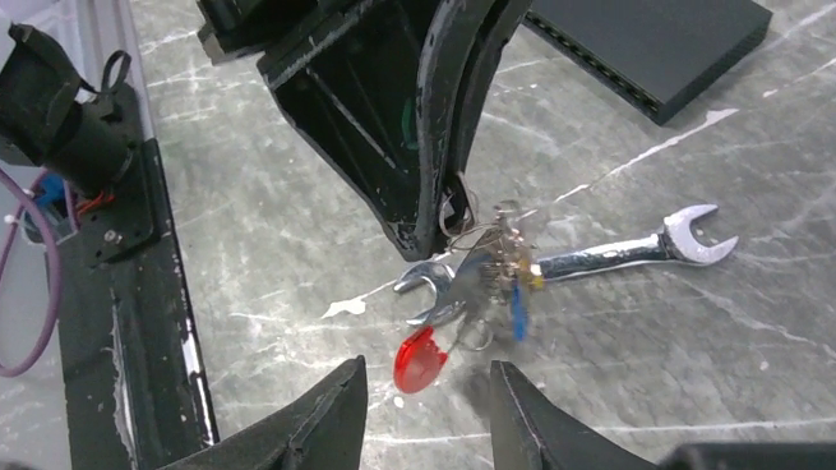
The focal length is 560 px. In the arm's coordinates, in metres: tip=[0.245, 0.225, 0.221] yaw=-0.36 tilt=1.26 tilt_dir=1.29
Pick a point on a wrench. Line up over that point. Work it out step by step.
Wrench: pixel (671, 245)
Where the gripper would land: (527, 459)
Error right in the image ~ 0.100 m
Error up in the image ~ 0.129 m
Image right, in the arm's axes = (cos(yaw), sin(yaw)) = (cos(-0.36), sin(-0.36)) = (0.936, -0.352)
Image up, in the arm's axes = (-sin(yaw), cos(yaw)) = (0.352, 0.936)
Move = error right * image right + error up * image up = 0.100 * (0.936, -0.352) + 0.129 * (0.352, 0.936) = (0.139, 0.086) m
Target = tip + move = (0.245, 0.225) + (0.139, 0.086) = (0.384, 0.311) m
Length of the move = sqrt(0.139**2 + 0.086**2) = 0.163 m
Lined up before moving (within 0.02 m)? 0.163 >= 0.02, so no
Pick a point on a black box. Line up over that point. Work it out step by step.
Black box: pixel (656, 45)
Where the gripper would land: (527, 459)
Error right in the image ~ 0.110 m
Error up in the image ~ 0.276 m
Image right, in the arm's axes = (cos(yaw), sin(yaw)) = (cos(-0.36), sin(-0.36)) = (0.936, -0.352)
Image up, in the arm's axes = (-sin(yaw), cos(yaw)) = (0.352, 0.936)
Move = error right * image right + error up * image up = 0.110 * (0.936, -0.352) + 0.276 * (0.352, 0.936) = (0.200, 0.220) m
Target = tip + move = (0.245, 0.225) + (0.200, 0.220) = (0.445, 0.445) m
Length of the move = sqrt(0.200**2 + 0.220**2) = 0.297 m
Lined up before moving (within 0.02 m)? 0.297 >= 0.02, so no
